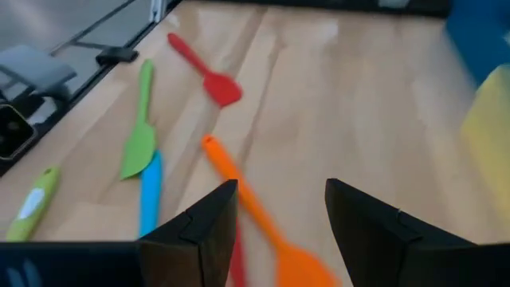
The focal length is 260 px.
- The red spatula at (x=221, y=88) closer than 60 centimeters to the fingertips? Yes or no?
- Yes.
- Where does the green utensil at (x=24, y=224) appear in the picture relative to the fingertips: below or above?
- Below.
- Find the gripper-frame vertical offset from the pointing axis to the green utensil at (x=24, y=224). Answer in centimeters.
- Down 8.1 centimeters.
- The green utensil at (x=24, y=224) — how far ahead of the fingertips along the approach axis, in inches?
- 3.1 inches.
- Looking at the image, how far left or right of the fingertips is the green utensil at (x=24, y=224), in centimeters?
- Left 20.5 centimeters.
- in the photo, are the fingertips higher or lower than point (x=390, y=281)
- Higher.
